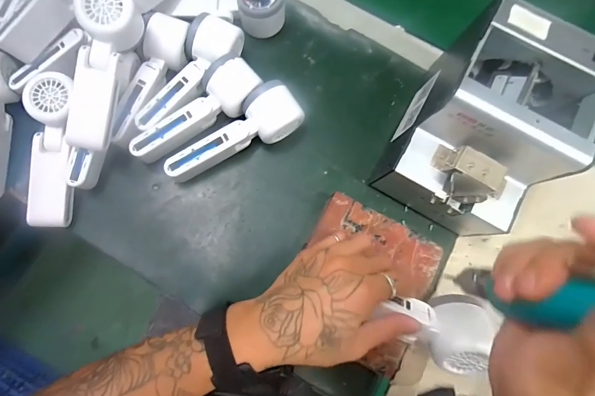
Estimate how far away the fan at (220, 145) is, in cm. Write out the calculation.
Endpoints: (176, 182), (290, 91)
Physical size ≈ 16.9 cm
Size in pixels = √((290 − 176)² + (182 − 91)²) = 146 px
Focal length ≈ 340 px
Distance = focal length × physical size / size in pixels = 340 × 16.9 / 146 = 39.4 cm
